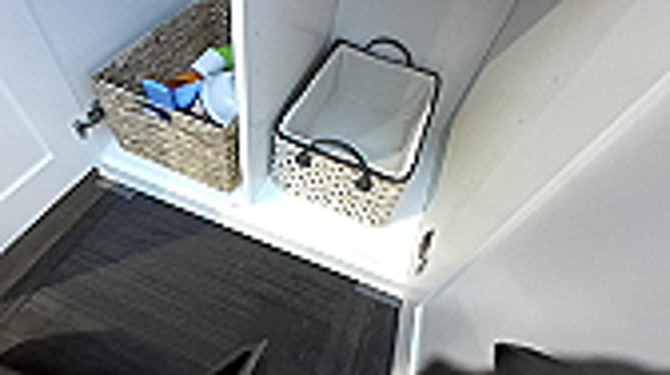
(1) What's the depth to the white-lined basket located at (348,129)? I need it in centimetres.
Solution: About 94 cm from the camera.
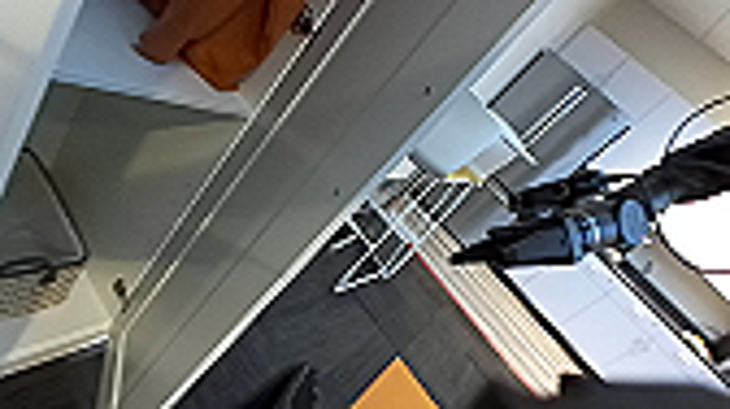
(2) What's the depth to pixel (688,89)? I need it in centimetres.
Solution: About 317 cm from the camera.
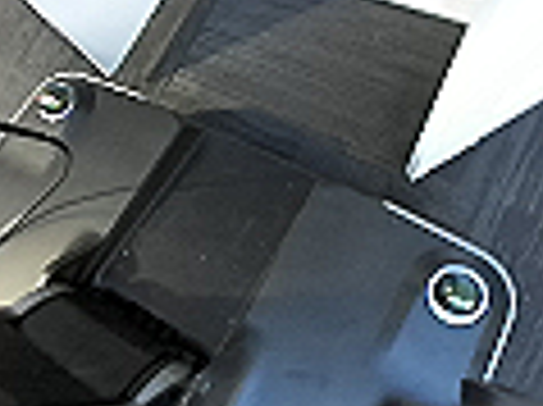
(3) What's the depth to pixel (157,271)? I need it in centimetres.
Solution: About 47 cm from the camera.
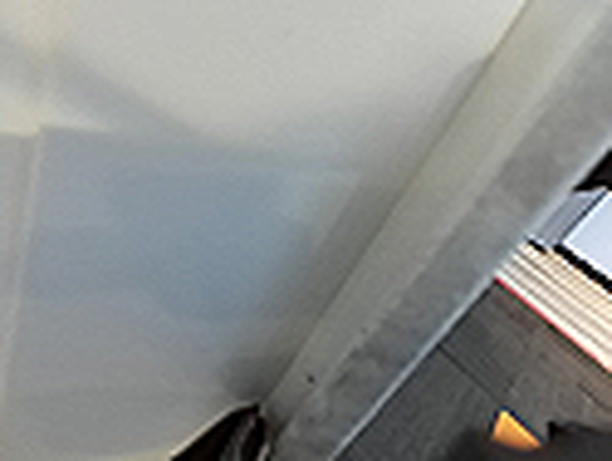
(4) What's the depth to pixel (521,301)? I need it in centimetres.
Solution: About 265 cm from the camera.
